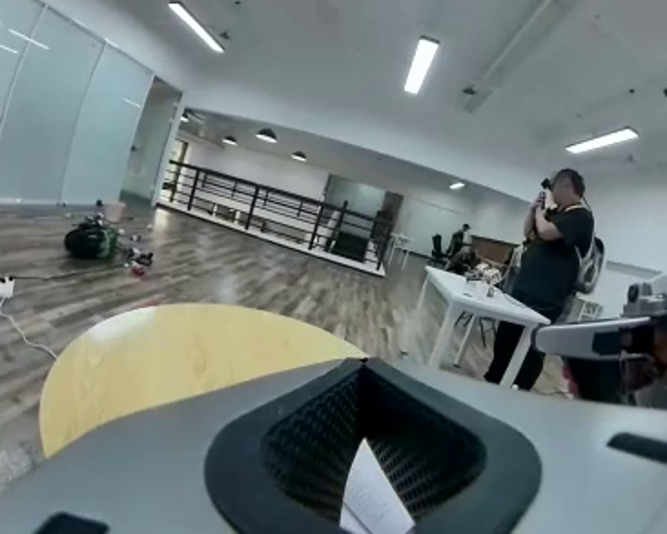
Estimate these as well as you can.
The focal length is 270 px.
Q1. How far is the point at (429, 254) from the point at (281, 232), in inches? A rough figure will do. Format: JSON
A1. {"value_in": 124}

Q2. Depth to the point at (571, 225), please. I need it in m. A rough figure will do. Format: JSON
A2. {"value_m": 1.34}

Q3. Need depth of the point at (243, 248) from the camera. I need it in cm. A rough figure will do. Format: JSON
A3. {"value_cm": 409}

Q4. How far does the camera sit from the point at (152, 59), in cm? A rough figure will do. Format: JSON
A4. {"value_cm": 350}

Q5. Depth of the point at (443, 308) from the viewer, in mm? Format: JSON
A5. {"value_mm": 3772}

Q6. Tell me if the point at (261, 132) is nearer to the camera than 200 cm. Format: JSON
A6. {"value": false}

